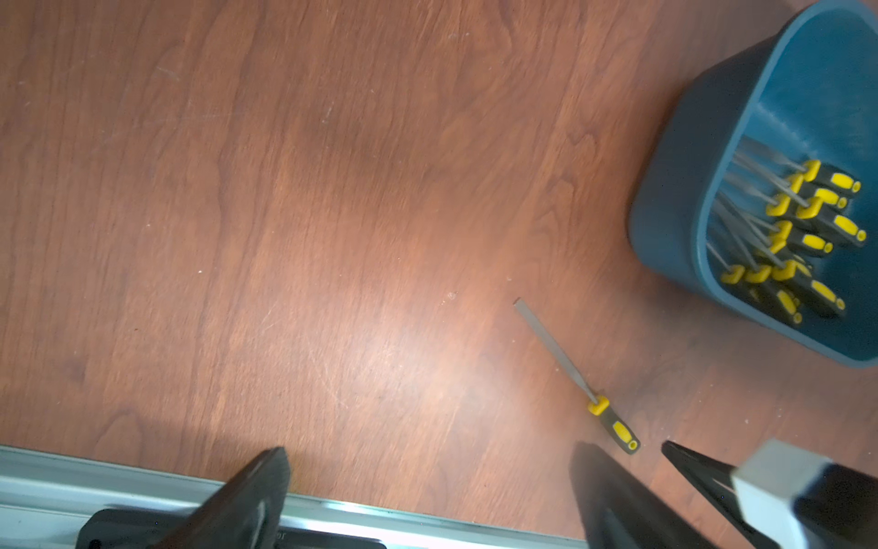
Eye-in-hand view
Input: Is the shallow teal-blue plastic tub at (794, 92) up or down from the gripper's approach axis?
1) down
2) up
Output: 2)
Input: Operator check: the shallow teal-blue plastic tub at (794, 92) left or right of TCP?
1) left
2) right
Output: 2)
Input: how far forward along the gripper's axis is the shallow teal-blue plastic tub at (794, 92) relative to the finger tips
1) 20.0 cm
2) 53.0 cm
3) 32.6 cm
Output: 1)
